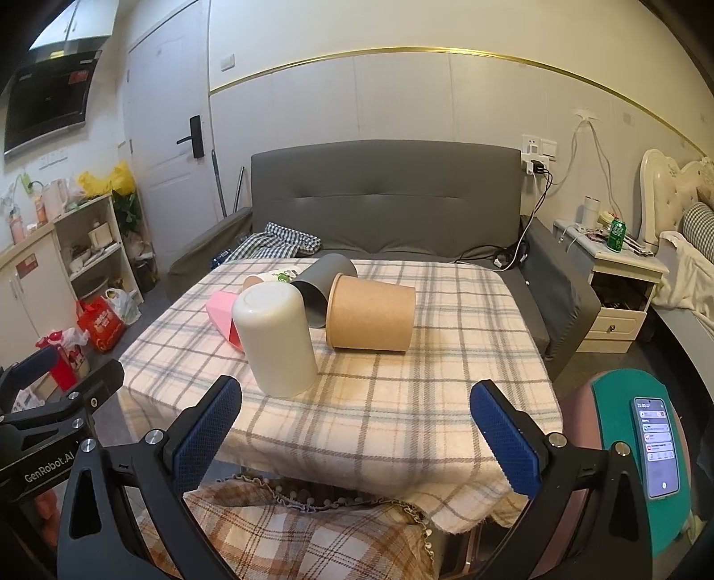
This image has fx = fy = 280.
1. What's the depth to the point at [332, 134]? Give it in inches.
40.5in.
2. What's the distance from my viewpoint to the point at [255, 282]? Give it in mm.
349mm.
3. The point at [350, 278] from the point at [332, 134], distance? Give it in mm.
1008mm.
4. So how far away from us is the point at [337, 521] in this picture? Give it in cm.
21.4cm.
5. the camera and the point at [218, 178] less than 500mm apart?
No.
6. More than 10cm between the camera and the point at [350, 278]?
Yes.
